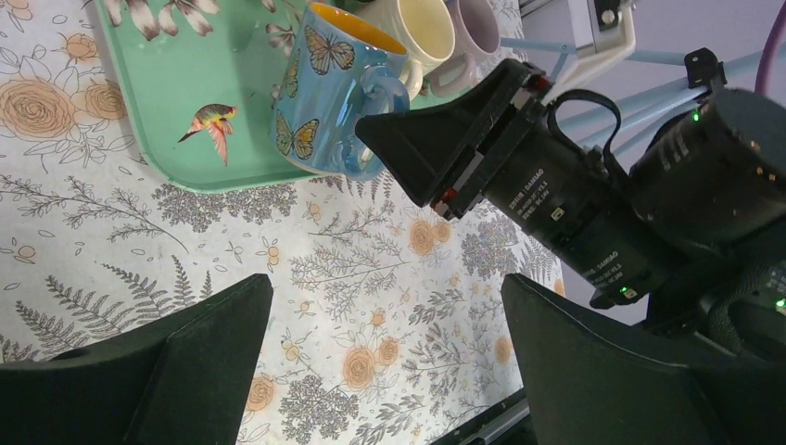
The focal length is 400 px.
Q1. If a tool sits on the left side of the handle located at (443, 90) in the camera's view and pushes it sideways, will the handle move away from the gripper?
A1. Yes

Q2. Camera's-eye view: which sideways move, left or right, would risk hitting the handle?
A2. Right

